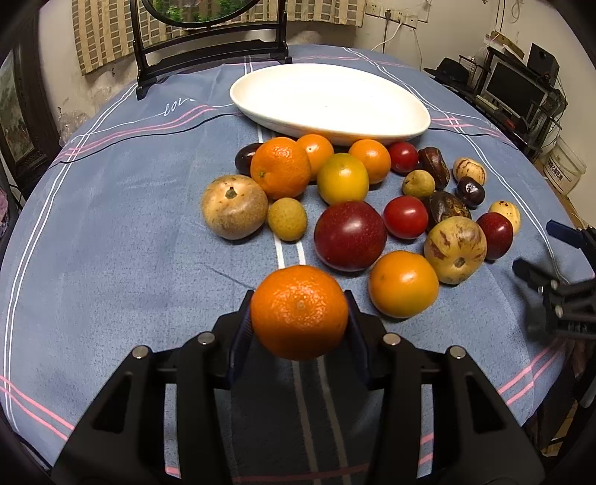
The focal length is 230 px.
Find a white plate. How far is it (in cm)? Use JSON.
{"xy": [346, 105], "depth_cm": 26.7}
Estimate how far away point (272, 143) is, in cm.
14.5
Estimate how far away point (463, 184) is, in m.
0.171
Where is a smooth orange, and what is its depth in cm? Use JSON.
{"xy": [298, 307], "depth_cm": 8.8}
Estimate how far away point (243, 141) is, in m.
0.210
